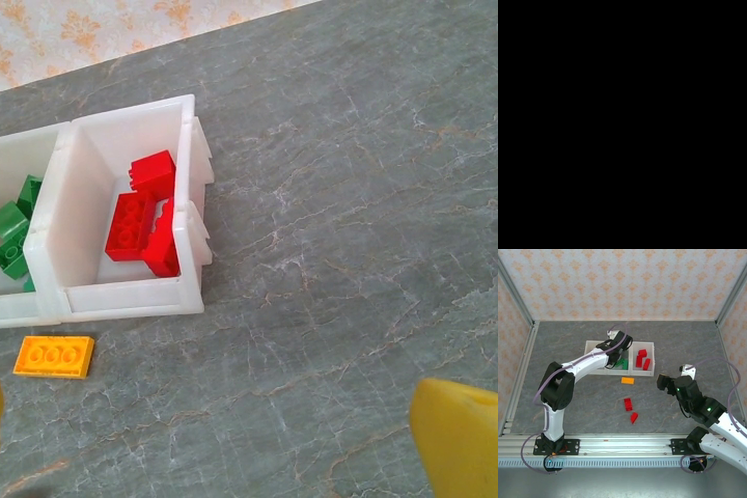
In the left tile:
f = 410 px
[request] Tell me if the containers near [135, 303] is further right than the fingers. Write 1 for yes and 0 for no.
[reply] 0
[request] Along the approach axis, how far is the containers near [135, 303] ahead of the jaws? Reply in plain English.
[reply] About 18.4 cm.
